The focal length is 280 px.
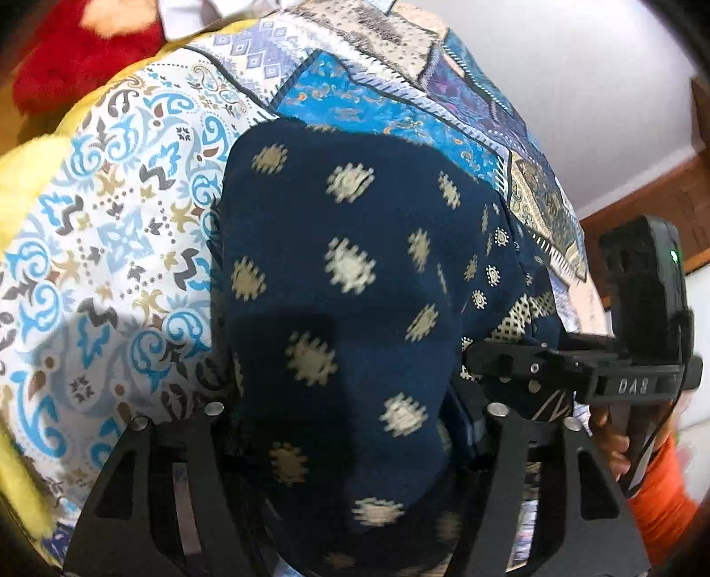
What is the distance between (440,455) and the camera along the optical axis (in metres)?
0.065

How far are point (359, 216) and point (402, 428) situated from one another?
0.052 metres

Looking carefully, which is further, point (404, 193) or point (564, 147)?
point (564, 147)

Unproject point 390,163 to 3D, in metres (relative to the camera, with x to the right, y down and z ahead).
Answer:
(0.009, -0.031, 0.063)

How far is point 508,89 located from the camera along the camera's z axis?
1.042 m

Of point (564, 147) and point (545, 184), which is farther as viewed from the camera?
point (564, 147)

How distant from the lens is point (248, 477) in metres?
0.061

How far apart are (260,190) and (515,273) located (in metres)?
0.152

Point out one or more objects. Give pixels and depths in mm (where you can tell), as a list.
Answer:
- red plush toy (78,56)
- wooden door (659,195)
- patchwork bedspread (132,231): 65 mm

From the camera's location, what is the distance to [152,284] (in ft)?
0.223

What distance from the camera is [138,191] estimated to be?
67mm

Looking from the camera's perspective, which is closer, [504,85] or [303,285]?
[303,285]

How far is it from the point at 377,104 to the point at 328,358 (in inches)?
9.93

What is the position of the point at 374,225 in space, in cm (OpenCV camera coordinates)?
(0.5, -1.4, 6.1)

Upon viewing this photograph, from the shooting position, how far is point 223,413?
0.236 ft

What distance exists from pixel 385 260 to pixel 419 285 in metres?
0.011

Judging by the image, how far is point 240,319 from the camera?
0.202ft

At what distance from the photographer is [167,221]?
0.244 feet
